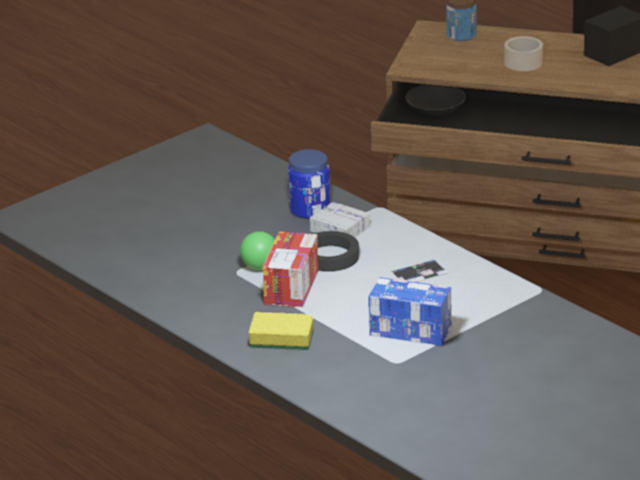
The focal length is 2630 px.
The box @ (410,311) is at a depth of 436 centimetres.
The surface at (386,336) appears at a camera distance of 440 centimetres.
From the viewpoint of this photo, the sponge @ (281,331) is 437 centimetres away.
